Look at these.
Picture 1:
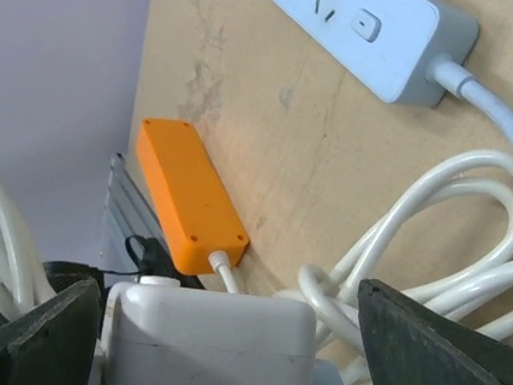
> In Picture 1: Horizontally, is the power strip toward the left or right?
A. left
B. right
B
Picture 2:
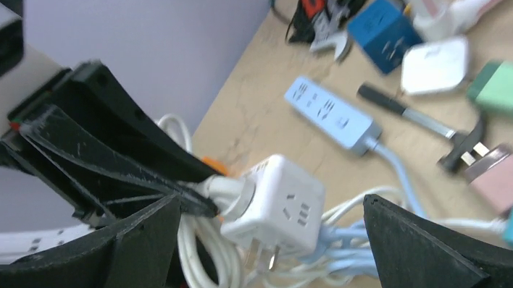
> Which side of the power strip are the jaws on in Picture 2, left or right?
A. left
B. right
A
